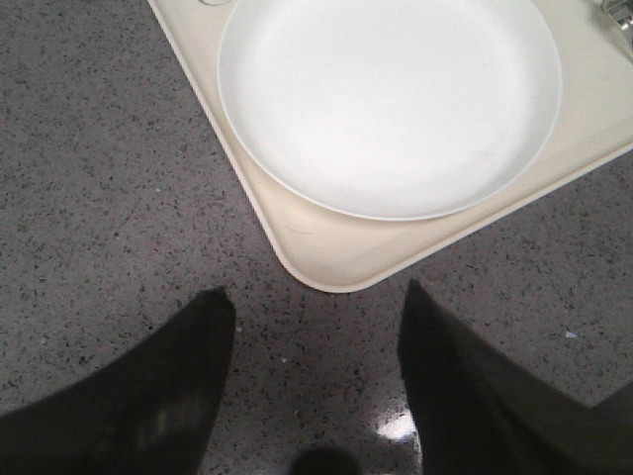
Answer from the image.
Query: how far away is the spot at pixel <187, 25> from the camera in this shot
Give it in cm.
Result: 30 cm
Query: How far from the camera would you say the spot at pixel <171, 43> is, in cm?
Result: 28 cm
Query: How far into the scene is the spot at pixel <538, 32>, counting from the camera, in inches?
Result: 11 in
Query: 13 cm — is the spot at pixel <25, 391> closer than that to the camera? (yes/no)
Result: No
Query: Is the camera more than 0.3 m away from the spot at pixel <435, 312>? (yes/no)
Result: No
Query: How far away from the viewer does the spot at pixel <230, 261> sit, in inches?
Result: 10 in
